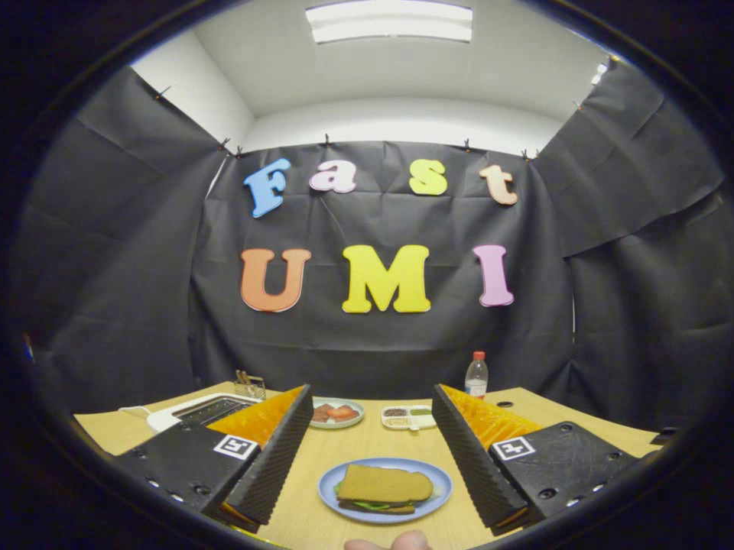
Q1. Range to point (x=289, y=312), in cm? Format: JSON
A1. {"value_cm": 96.4}

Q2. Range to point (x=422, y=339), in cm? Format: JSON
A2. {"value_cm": 92.8}

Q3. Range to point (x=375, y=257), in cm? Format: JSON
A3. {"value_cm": 103.2}

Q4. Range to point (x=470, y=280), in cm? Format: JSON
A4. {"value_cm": 98.3}

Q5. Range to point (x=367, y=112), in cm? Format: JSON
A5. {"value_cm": 137.3}

